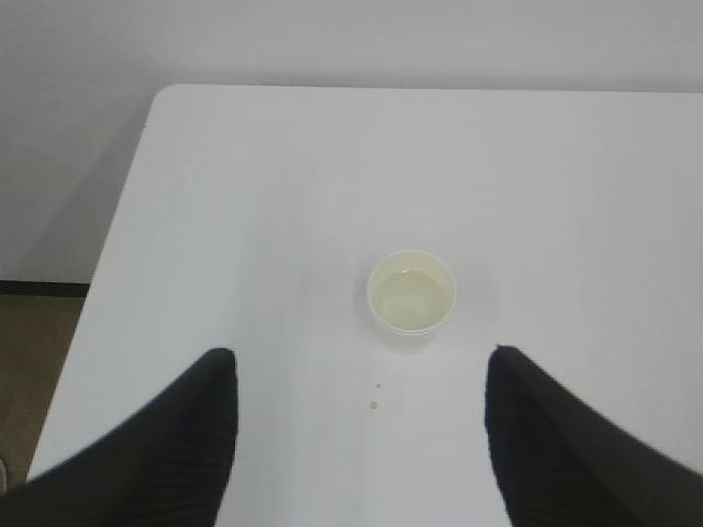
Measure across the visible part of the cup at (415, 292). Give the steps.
Real size ~ 7.3 cm
Edges: (367, 292), (456, 292)
Apparent size = 456 - 367 = 89 px
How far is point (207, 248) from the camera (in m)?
0.566
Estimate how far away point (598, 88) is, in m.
0.677
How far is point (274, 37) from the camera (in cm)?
63.4
